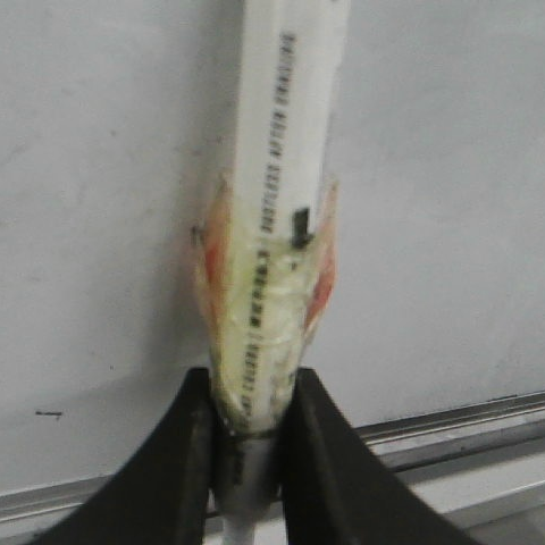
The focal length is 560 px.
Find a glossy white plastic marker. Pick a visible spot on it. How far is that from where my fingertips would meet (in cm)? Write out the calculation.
Where the fingertips would meet: pixel (250, 409), depth ≈ 11.6 cm
Glossy white plastic marker: pixel (266, 275), depth ≈ 9.0 cm
Forward = object depth - fingertip depth = 9.0 - 11.6 = -2.6 cm
Right of the fingertips ≈ 0.3 cm
Down from the fingertips ≈ -2.9 cm
Distance = √(forward² + right² + down²) = √((-2.6)² + 0.3² + (-2.9)²) = 3.9 cm
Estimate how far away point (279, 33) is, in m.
0.079
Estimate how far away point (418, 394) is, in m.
0.172
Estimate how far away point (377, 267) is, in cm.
13.4
